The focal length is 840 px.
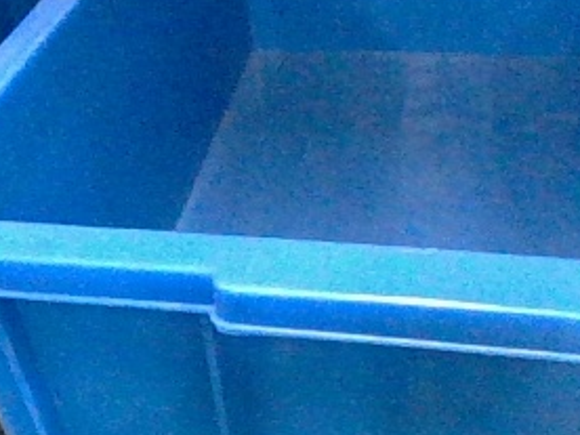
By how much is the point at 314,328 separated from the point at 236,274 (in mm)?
23

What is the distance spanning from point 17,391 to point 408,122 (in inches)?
15.70

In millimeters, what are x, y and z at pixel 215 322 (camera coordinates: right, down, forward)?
(-19, 26, 208)

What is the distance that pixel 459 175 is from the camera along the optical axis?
55.1 centimetres

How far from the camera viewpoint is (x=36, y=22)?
0.343 m

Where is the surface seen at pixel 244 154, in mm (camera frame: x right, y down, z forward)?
(-31, -43, 585)

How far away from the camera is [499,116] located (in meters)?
0.607

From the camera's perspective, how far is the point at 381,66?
2.227 ft

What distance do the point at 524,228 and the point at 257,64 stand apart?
0.919ft

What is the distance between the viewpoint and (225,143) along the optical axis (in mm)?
594

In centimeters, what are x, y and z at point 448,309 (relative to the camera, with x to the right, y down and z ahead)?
(3.6, 2.1, 19.3)

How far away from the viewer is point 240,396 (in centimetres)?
24.9

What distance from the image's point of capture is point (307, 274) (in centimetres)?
20.3

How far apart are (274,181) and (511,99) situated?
19.5 centimetres

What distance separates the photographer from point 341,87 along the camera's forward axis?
0.654 m

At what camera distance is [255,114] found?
2.053 ft
